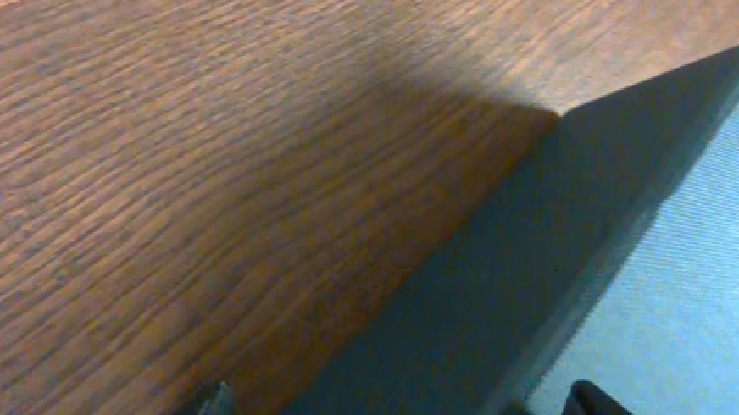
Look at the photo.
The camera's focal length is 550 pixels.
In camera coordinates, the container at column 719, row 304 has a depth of 0.127 m.
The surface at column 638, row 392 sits 0.112 m from the camera.
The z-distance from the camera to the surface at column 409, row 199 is 0.189 m.
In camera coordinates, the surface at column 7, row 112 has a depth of 0.143 m.
